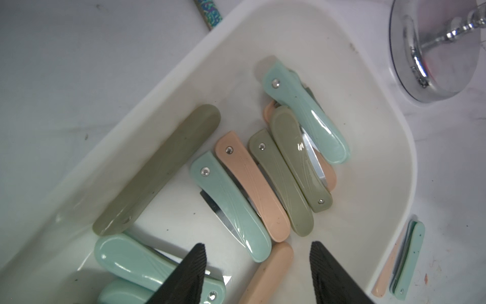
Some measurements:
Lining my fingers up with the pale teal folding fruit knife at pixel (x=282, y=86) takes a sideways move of 0.024 m to the right.
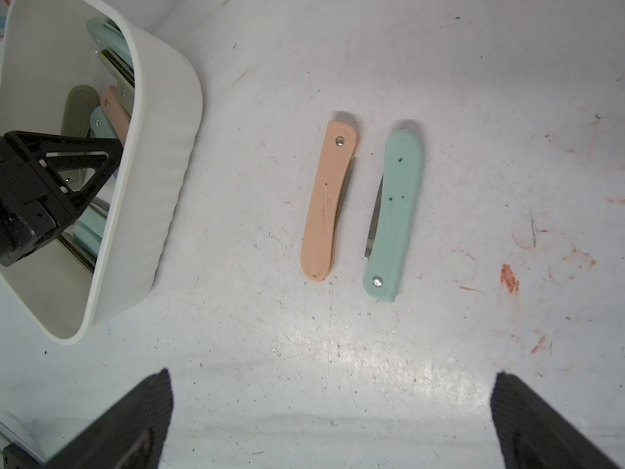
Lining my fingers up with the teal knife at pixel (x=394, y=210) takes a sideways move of 0.037 m to the right.
